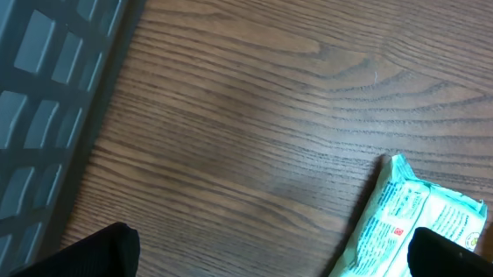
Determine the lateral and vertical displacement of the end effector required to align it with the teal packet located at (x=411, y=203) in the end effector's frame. 9.1cm right and 4.6cm down
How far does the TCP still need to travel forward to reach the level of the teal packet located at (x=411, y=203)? 7.6cm
